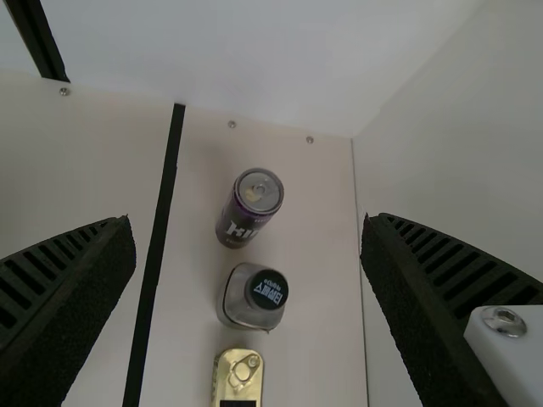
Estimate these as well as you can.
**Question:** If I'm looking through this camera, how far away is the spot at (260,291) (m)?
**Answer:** 0.309 m

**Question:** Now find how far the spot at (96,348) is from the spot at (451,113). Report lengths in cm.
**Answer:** 51.0 cm

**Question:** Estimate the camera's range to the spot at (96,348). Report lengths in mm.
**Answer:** 394 mm

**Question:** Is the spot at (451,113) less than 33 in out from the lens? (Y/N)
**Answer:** Y

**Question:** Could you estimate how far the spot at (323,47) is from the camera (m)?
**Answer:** 0.438 m

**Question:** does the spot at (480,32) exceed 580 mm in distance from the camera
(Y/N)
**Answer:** N

